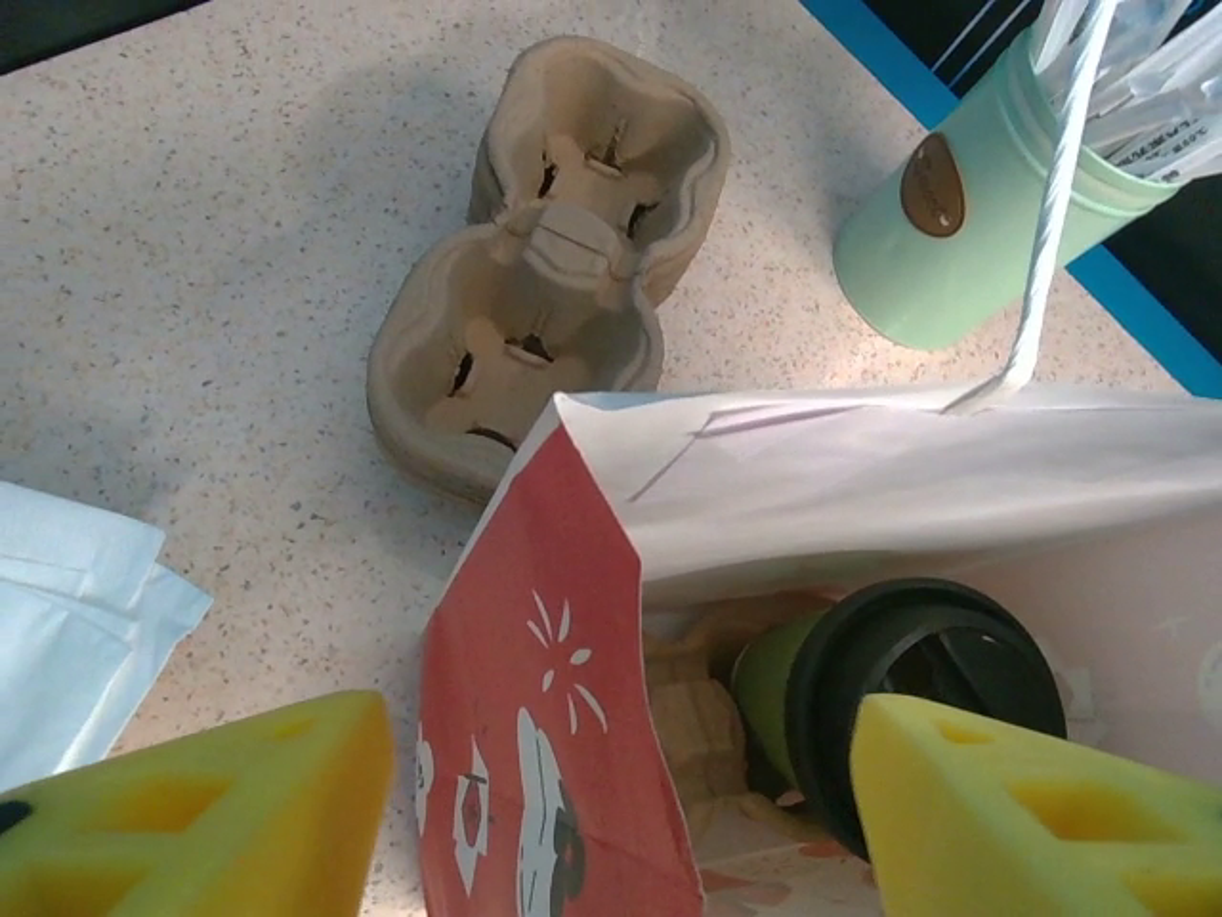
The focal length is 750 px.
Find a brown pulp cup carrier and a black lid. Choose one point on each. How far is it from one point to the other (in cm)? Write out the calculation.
Brown pulp cup carrier: pixel (604, 153), depth ≈ 36.2 cm
Black lid: pixel (923, 639), depth ≈ 21.9 cm
Difference across the image ≈ 22.4 cm
Depth difference = 36.2 - 21.9 = 14.3 cm
Total distance = √(difference across the image² + depth difference²) = √(22.4² + 14.3²) = 26.6 cm
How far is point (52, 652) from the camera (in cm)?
22.8
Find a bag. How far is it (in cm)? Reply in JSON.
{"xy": [846, 501], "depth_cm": 15.9}
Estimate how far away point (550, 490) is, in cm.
10.2
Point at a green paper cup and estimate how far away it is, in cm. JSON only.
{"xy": [930, 256], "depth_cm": 40.2}
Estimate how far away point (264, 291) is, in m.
0.35
